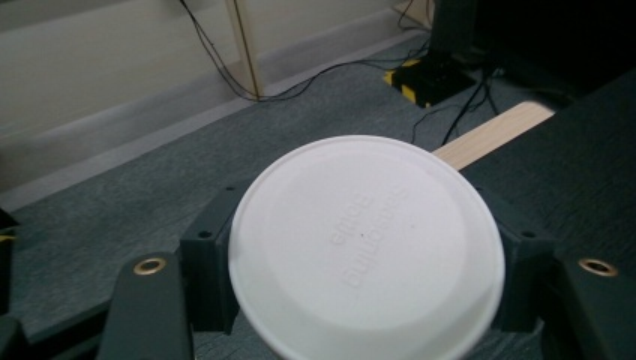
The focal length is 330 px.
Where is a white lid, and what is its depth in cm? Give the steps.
Position in the image: (366, 243)
Opposite edges: (228, 247), (501, 247)
Apparent size = 501 - 228 = 273 px
True size: about 6.4 cm
Distance = focal length * true size / apparent size = 330 * 6.4 / 273 = 7.7 cm
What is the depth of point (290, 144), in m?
1.534
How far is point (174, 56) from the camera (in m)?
1.379
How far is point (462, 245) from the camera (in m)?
0.077
